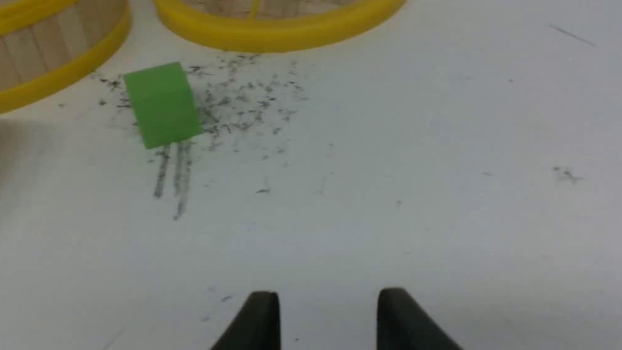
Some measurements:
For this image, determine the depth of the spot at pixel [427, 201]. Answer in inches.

11.6

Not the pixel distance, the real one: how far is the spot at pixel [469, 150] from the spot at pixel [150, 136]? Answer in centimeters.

18.6

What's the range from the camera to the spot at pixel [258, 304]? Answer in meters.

0.107

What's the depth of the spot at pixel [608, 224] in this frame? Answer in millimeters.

275

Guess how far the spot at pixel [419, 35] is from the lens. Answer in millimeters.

420

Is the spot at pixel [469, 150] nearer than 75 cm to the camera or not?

Yes

